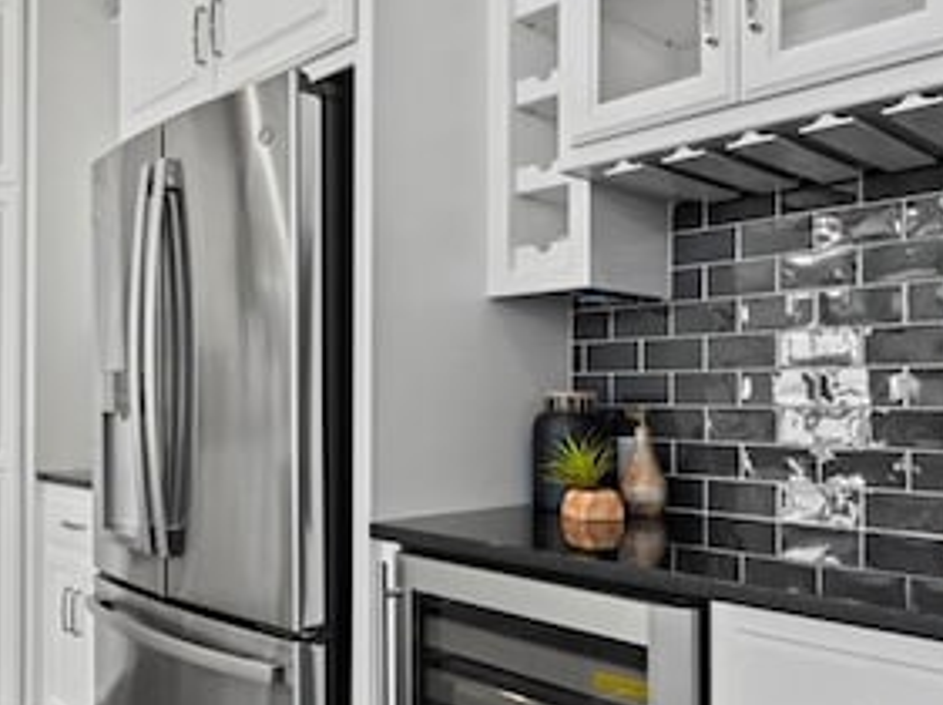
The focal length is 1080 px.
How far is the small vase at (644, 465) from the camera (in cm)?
211.7
